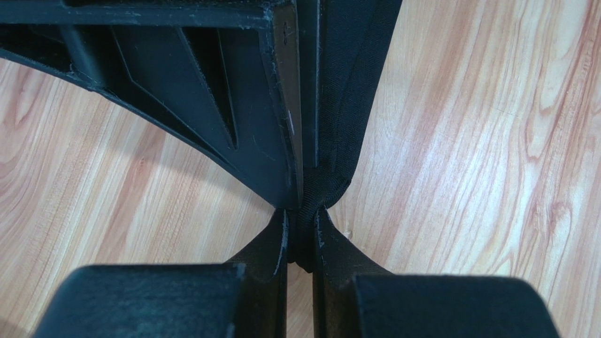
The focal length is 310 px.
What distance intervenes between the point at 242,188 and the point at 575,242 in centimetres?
16.0

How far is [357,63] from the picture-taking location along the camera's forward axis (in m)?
0.16

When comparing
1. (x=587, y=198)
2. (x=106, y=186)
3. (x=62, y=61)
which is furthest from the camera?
(x=106, y=186)

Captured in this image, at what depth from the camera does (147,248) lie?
16.4 cm

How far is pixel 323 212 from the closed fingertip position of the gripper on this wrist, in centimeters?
1.9

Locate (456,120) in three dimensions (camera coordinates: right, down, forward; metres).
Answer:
(0.076, -0.026, 0.152)

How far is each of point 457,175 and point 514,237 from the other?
38 millimetres

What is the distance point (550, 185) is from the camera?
142 mm

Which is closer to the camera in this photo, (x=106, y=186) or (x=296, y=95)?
(x=296, y=95)

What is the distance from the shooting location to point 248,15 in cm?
6.7

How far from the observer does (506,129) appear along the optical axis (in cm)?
14.8

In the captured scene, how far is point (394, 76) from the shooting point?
6.27 inches

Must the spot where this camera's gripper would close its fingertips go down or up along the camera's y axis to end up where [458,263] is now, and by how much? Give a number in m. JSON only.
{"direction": "down", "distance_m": 0.024}

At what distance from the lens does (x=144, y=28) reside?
8.7 cm

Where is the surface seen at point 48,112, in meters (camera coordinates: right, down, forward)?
(-0.157, -0.037, 0.185)

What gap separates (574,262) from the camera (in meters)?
0.14

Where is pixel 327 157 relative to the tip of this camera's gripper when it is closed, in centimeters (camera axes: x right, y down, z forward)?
(1.2, -2.6, 0.4)

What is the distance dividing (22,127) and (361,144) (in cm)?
20.6

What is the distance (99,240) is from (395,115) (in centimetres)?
17.5

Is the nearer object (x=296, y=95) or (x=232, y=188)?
(x=296, y=95)

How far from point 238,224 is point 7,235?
14.1 cm

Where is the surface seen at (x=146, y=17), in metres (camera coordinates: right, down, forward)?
(-0.038, -0.037, 0.073)

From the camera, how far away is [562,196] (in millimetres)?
141

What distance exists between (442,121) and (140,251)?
17.3 centimetres

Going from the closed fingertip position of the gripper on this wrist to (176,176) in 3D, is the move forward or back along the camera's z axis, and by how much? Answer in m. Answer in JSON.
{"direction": "forward", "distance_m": 0.019}

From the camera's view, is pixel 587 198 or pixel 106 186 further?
pixel 106 186

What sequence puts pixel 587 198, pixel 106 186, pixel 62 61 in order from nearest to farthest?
pixel 62 61, pixel 587 198, pixel 106 186
